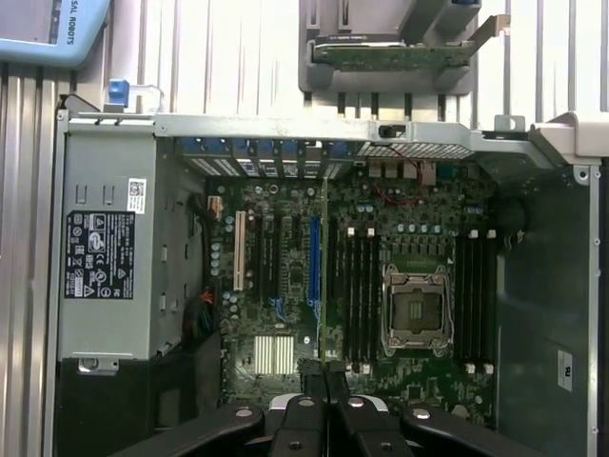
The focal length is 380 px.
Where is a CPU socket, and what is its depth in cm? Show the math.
Pixel: (417, 311)
Endpoints: (417, 273), (417, 347)
Span in pixels = 347 - 273 = 74 px
Actual span ≈ 8.3 cm
Distance from the camera = focal length * actual span / span in pixels = 380 * 8.3 / 74 = 42.6 cm
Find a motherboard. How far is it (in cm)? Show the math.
Pixel: (363, 270)
Endpoints: (215, 290), (492, 293)
Span in pixels = sqrt((492 - 215)^2 + (293 - 290)^2) = 277 px
Actual span ≈ 31.1 cm
Distance from the camera = focal length * actual span / span in pixels = 380 * 31.1 / 277 = 42.7 cm
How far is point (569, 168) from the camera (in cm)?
28.7
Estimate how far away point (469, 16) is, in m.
0.420
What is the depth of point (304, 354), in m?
0.418
